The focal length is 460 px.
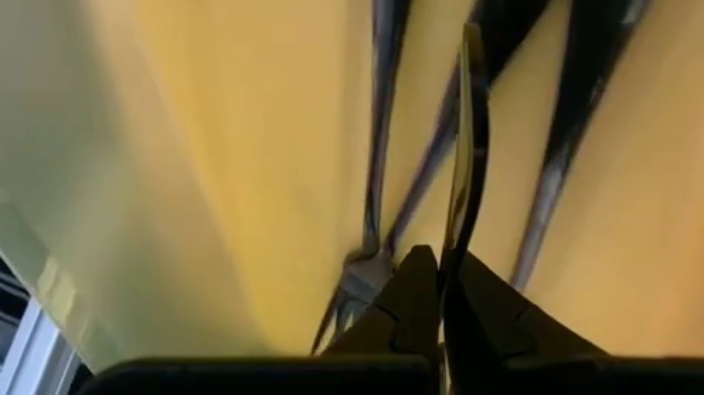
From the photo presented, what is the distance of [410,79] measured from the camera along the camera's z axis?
0.407 feet

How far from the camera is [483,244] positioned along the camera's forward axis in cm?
14.4

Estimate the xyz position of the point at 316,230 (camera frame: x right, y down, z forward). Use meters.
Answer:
(-0.013, 0.012, 0.180)

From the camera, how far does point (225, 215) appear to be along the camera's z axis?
0.201 metres

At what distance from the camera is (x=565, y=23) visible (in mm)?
98

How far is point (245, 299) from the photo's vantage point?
0.233 meters

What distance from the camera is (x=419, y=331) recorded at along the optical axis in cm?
6.6

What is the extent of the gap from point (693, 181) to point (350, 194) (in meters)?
0.101

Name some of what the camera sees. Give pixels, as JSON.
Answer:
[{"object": "thin black fork", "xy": [469, 143]}]

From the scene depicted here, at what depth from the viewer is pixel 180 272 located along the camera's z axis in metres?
0.212

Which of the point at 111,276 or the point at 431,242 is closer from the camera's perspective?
the point at 431,242

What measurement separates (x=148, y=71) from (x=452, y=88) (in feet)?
0.365

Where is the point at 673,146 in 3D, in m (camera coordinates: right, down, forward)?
(0.078, -0.012, 0.103)

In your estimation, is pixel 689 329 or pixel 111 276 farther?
pixel 111 276

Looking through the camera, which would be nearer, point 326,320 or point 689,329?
point 689,329

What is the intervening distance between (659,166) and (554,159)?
25mm

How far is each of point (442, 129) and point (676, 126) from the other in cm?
5.7

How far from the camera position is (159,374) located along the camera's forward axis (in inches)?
1.44
